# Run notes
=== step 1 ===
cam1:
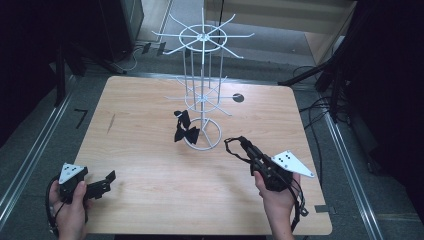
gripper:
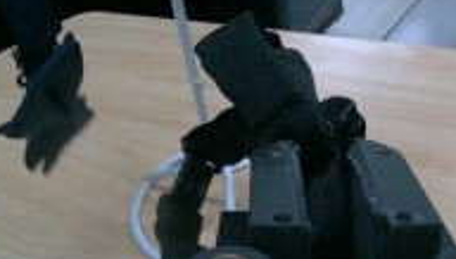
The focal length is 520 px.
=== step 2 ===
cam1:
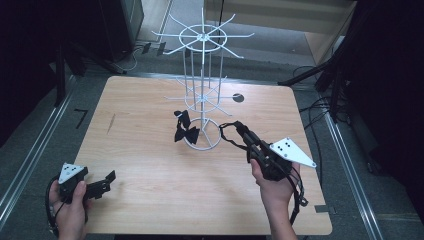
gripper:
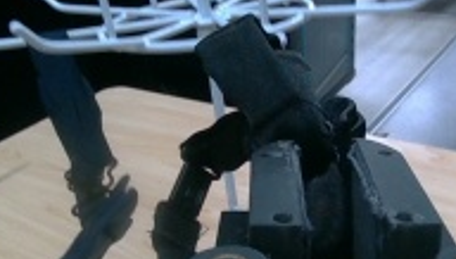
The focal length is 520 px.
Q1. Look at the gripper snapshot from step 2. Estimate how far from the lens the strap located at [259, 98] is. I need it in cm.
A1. Close to 11.5 centimeters.

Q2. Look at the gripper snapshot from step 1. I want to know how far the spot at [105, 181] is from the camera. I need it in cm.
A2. Somewhere near 37.8 centimeters.

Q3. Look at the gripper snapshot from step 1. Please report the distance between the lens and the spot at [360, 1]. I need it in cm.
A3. 242.4 centimeters from the camera.

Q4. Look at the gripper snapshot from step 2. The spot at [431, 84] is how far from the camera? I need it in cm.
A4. Looks like 217.6 centimeters.

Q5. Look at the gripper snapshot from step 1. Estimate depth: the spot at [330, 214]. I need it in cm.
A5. 9.4 centimeters, roughly.

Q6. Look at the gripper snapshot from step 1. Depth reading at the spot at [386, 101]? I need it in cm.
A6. Close to 41.4 centimeters.

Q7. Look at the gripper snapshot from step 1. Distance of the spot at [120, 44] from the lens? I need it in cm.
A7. The spot at [120, 44] sits about 60.6 centimeters away.

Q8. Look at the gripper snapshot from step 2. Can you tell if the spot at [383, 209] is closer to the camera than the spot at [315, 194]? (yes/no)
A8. Yes

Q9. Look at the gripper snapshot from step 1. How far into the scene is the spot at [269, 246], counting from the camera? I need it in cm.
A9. The spot at [269, 246] sits about 7.6 centimeters away.

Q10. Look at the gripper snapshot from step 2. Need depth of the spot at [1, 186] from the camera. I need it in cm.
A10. 53.1 centimeters, roughly.

